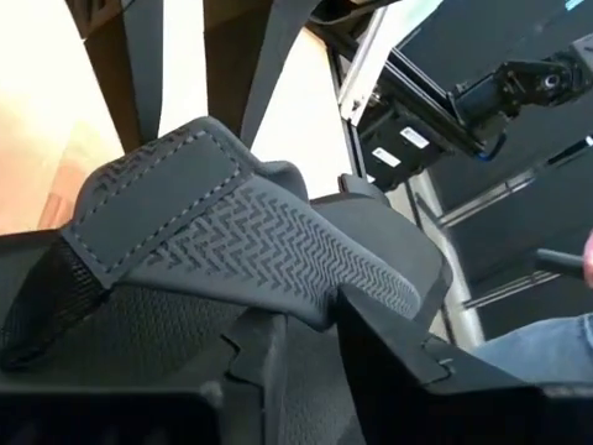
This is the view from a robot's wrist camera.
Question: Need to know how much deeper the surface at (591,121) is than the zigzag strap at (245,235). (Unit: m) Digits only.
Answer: 2.10

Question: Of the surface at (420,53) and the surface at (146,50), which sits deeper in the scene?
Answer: surface at (420,53)

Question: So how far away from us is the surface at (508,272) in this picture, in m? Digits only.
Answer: 2.22

